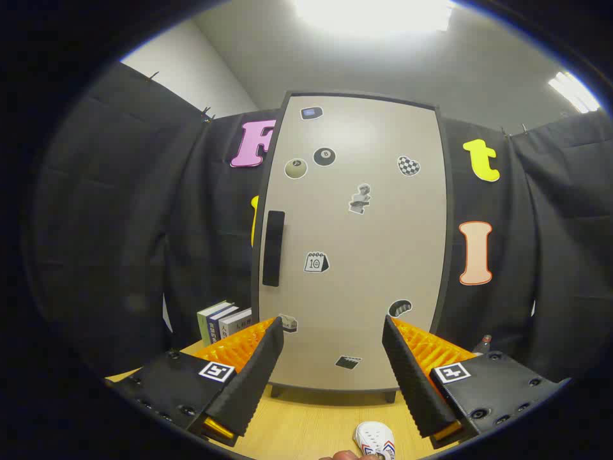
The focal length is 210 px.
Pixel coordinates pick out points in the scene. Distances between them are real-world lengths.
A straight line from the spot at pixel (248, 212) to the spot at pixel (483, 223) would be 41.5 inches long.
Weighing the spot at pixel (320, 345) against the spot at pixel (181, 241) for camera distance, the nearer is the spot at pixel (320, 345).
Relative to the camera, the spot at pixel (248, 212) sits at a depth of 36.1 inches.
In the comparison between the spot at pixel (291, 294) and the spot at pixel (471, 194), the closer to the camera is the spot at pixel (291, 294).
